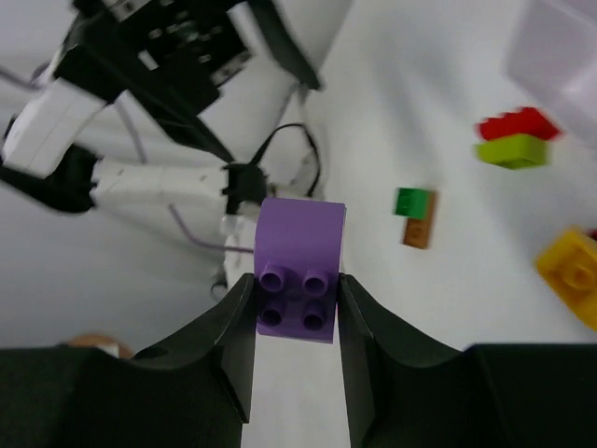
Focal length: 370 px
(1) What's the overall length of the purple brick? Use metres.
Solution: about 0.053 m
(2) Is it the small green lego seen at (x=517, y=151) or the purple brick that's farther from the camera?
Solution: the small green lego
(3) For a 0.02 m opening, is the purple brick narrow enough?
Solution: nope
